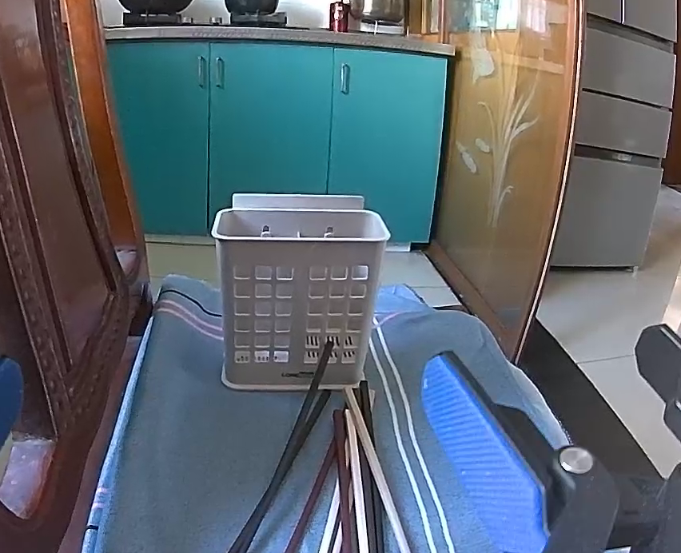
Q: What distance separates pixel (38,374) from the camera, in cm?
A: 20.4 centimetres
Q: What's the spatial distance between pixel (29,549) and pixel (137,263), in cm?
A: 31.8 centimetres
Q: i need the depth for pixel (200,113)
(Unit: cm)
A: 149.3 centimetres
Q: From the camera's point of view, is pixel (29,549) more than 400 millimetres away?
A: no
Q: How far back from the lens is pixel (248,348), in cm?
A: 41.3 centimetres
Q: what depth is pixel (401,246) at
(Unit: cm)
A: 183.1 centimetres
